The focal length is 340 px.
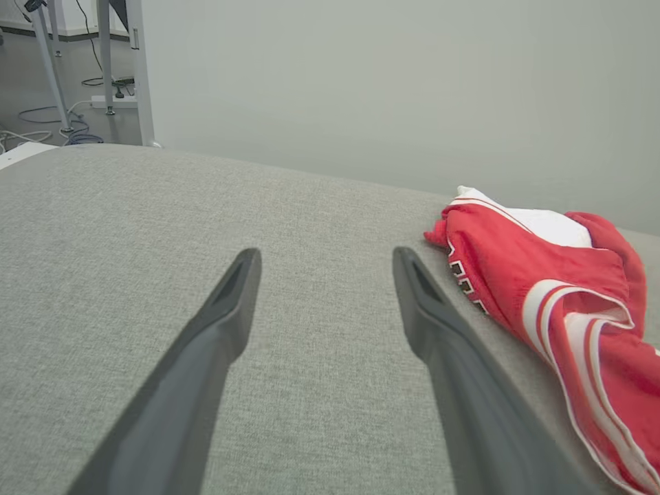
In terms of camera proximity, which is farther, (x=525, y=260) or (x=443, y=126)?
(x=443, y=126)

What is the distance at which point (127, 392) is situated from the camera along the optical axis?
17.9 centimetres

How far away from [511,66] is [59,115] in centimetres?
162.3

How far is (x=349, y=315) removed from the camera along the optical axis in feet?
0.814

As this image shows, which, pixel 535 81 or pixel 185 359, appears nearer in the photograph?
pixel 185 359

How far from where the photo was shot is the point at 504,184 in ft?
2.259

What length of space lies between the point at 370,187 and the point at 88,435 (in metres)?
0.379

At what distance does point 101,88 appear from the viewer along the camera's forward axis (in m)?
1.661

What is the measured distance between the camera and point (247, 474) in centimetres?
16.4

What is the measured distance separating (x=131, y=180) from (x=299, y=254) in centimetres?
20.8

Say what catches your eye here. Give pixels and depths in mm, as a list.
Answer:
- garment (574, 295): 241 mm

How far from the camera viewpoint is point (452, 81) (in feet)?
1.911

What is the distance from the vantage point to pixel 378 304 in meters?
0.261

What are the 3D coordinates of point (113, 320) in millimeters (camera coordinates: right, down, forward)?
(-139, 47, 209)

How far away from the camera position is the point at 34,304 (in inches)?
8.10

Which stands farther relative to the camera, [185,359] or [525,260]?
[525,260]

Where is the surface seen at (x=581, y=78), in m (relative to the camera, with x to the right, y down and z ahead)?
(0.427, -0.286, 0.563)

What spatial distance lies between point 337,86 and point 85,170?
1.418 ft
